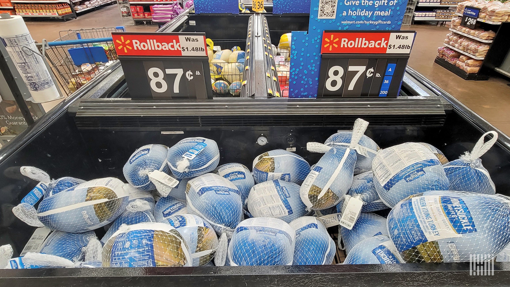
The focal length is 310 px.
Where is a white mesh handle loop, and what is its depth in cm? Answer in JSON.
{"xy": [27, 214], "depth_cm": 99.2}
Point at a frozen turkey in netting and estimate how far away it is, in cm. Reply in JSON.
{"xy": [78, 207], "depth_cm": 101.2}
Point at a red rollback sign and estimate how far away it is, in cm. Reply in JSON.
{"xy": [366, 42], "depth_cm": 116.1}
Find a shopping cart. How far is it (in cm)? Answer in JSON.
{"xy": [79, 56], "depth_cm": 226.2}
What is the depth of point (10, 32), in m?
1.392
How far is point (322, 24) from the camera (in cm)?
121.0
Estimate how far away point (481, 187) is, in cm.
98.0
